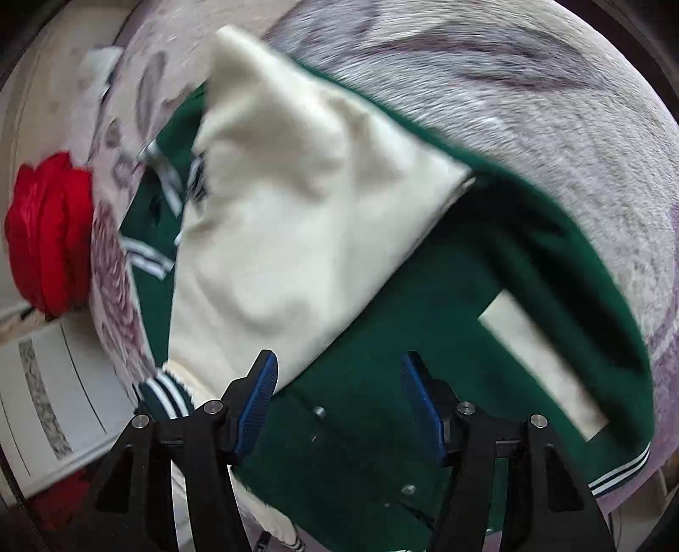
Is it the spot at (399, 349) or the spot at (231, 406) that's closer to the camera?
spot at (231, 406)
Depth to the spot at (225, 460), please. I need it in m.
0.059
distance from camera to the spot at (261, 405) (m)?
0.089
Which is at a greater distance from the camera, the spot at (535, 161) or the spot at (490, 444)?
spot at (535, 161)
Is the spot at (415, 88) less than 0.2 m from the camera?
yes
